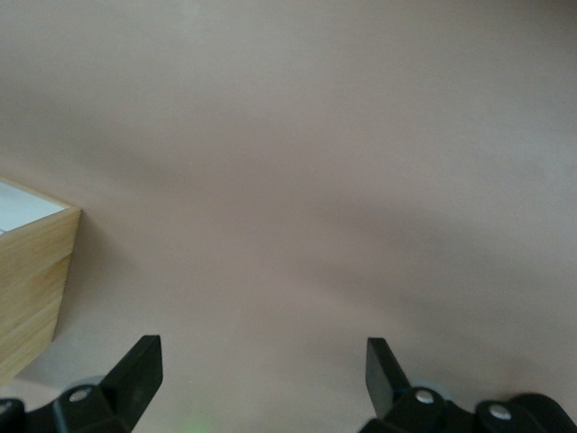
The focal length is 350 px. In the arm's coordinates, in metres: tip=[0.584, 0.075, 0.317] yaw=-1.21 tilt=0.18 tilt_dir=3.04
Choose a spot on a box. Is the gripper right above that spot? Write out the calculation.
Box: at (37, 280)
Going straight down, the gripper lands at: (299, 198)
Error right in the image ~ -0.345 m
Error up in the image ~ -0.102 m
Image right, in the arm's axes = (cos(yaw), sin(yaw)) = (cos(-1.21), sin(-1.21)) = (0.353, -0.936)
Image up, in the arm's axes = (-sin(yaw), cos(yaw)) = (0.936, 0.353)
Move = error right * image right + error up * image up = -0.345 * (0.353, -0.936) + (-0.102) * (0.936, 0.353) = (-0.217, 0.287) m
Target = tip + move = (0.584, 0.075) + (-0.217, 0.287) = (0.367, 0.362) m
Length of the move = sqrt((-0.217)**2 + 0.287**2) = 0.360 m
Lined up (within 0.02 m)? 0.360 >= 0.02, so no
